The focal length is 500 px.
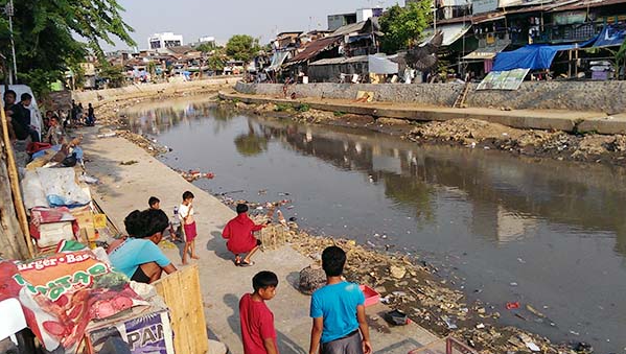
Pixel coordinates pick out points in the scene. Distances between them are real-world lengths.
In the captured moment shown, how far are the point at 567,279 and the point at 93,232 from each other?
7065mm

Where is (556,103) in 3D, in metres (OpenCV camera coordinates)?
(9.33, -2.81, 19.31)

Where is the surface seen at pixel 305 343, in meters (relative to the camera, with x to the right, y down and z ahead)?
(-0.08, 1.76, 5.27)

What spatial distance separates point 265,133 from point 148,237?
933 inches

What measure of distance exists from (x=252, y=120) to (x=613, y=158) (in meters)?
23.4

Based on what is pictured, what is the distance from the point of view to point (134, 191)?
12029 mm

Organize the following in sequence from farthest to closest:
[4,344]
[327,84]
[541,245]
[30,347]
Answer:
[327,84] → [541,245] → [30,347] → [4,344]

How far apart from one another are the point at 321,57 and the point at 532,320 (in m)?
36.5

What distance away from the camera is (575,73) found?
22.3 meters

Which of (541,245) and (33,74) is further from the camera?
(33,74)

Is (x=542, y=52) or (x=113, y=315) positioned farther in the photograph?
(x=542, y=52)

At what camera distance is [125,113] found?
4081cm

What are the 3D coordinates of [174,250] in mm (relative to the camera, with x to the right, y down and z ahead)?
(-2268, 1191, 8029)

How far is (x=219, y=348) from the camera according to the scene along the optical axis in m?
4.59

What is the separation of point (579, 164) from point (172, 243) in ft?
41.1

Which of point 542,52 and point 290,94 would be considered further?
point 290,94

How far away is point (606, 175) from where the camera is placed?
45.6 ft

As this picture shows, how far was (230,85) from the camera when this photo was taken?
63488 mm

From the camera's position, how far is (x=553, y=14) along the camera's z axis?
23395mm

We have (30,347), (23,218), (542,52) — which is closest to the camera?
(30,347)

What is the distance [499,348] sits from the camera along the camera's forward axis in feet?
19.0

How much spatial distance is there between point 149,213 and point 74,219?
219 centimetres

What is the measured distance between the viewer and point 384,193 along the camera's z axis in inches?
538
